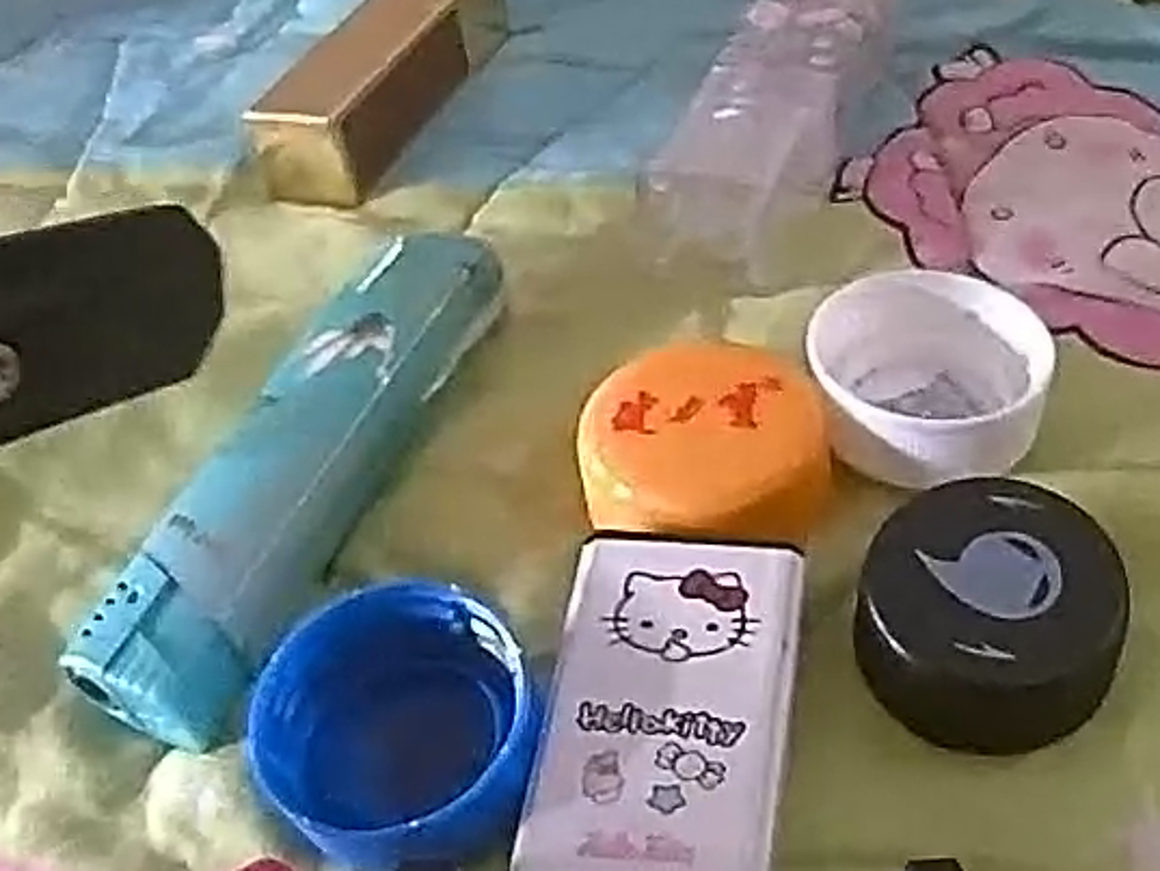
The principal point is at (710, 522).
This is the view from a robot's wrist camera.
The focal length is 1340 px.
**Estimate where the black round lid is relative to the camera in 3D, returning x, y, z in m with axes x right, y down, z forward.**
(0.031, 0.007, 0.136)

